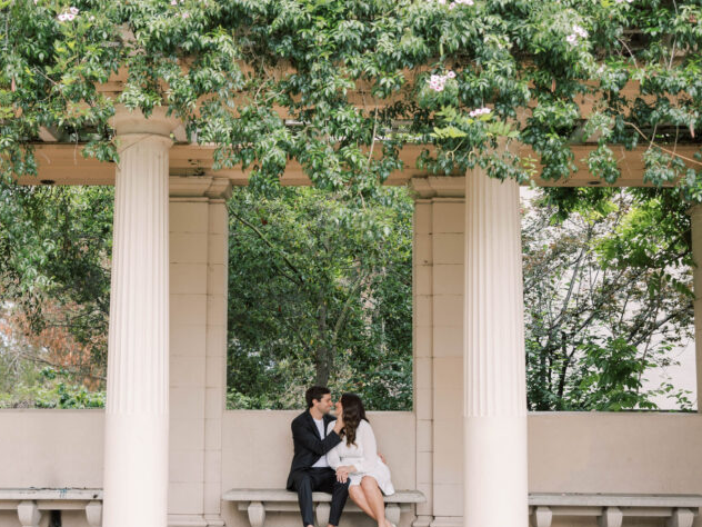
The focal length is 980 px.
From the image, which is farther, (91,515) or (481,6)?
(91,515)

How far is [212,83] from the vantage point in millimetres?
7367

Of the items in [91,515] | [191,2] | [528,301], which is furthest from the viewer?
[528,301]

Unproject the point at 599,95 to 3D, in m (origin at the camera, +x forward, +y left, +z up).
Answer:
(8.17, -2.02, 1.37)

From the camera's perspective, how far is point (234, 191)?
14.7 metres

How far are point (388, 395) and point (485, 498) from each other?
6536mm

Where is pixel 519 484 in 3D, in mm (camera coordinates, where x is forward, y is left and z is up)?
(8024, -1363, -1791)

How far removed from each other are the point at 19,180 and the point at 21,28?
2.15 metres

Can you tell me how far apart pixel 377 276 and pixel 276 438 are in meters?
4.45

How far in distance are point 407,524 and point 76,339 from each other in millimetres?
7780

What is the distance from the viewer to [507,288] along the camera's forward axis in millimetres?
8171

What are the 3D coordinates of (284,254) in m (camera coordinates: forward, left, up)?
(14.37, 0.97, 0.14)

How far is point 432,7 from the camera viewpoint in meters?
7.34

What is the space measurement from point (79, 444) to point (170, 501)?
1235 millimetres

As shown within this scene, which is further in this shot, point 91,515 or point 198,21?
point 91,515

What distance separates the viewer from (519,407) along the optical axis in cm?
810

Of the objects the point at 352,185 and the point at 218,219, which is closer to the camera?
the point at 352,185

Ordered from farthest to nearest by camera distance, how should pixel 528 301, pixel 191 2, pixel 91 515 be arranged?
pixel 528 301 > pixel 91 515 > pixel 191 2

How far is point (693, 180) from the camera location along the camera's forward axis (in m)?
7.75

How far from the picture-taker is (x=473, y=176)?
8.25 metres

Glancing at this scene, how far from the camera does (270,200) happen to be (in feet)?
47.8

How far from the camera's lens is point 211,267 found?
10.8 m

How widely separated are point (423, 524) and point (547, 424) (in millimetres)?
1776
